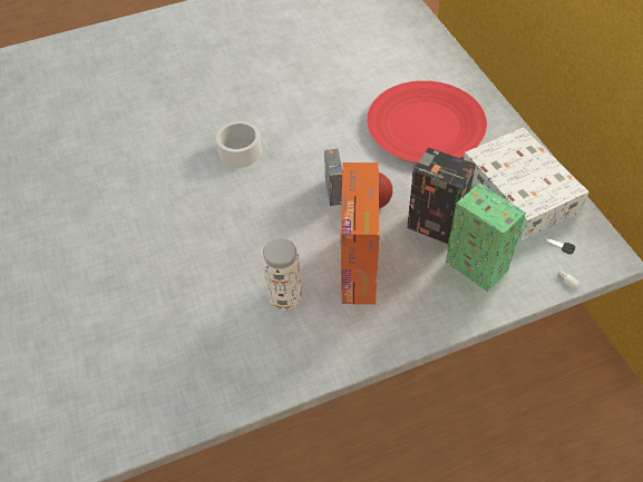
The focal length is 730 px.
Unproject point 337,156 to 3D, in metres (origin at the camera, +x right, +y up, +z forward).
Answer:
(0.031, 0.166, 1.434)

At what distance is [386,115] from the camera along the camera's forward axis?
1619 millimetres

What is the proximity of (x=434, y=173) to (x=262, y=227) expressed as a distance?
0.361 meters

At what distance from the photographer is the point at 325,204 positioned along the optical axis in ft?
4.852

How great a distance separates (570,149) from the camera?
6.098 ft

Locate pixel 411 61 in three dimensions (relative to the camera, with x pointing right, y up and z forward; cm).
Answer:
(21.4, 42.6, 174.1)

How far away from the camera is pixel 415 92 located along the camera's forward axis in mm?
1657

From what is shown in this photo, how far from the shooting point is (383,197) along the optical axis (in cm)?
142.1

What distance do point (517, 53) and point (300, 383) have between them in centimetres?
116.4

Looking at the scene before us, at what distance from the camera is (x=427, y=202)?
134.7 centimetres

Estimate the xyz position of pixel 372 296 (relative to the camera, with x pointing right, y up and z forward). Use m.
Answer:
(0.092, -0.099, 1.309)

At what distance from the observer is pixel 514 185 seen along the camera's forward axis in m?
1.413

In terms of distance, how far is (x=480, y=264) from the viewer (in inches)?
51.25

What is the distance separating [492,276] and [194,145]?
2.304 ft

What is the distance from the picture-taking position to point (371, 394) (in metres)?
1.892

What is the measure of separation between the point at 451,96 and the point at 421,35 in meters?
0.244

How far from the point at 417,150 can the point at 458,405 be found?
2.306ft

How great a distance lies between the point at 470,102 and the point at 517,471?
34.73 inches
